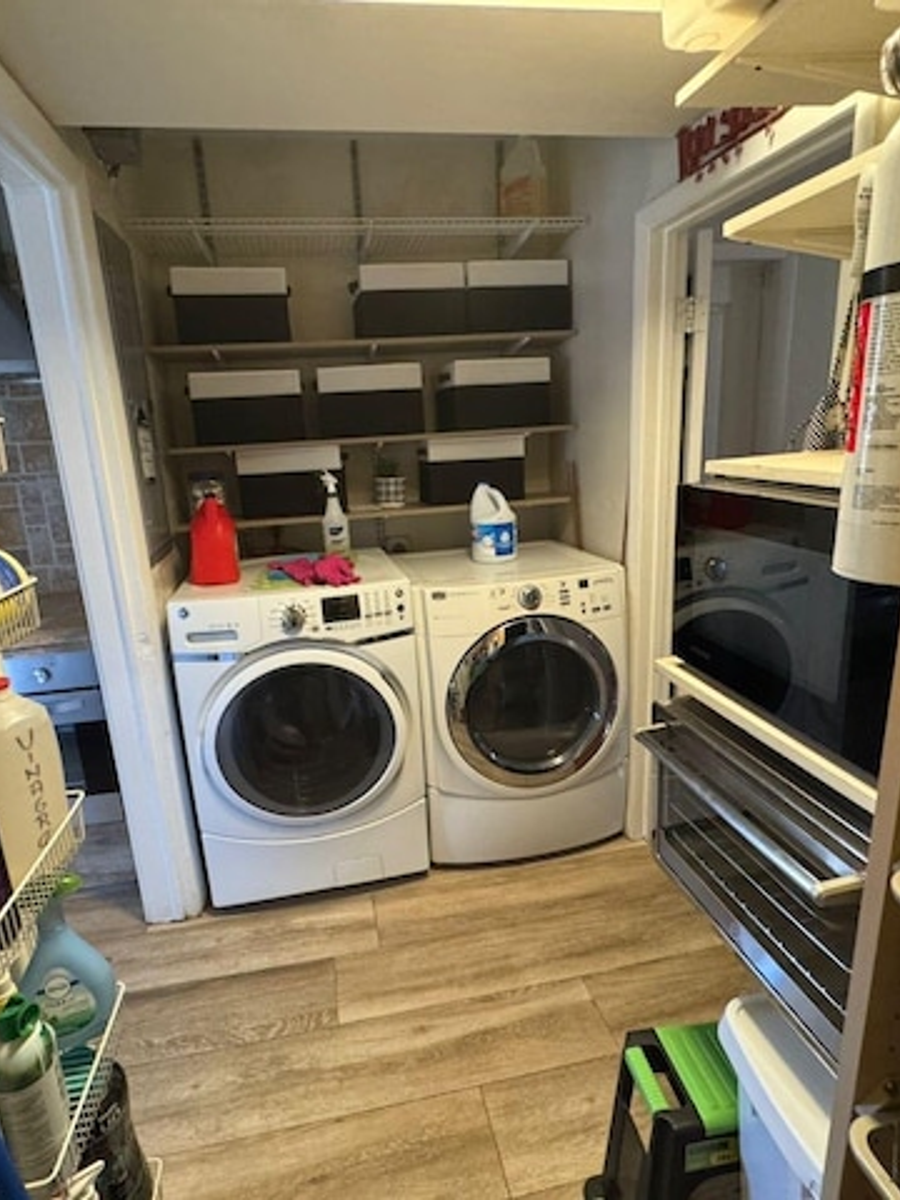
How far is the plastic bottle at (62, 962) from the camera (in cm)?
98.8
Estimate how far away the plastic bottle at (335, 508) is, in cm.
233.2
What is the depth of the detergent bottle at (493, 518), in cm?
227.0
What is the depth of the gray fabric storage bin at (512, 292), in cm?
235.4
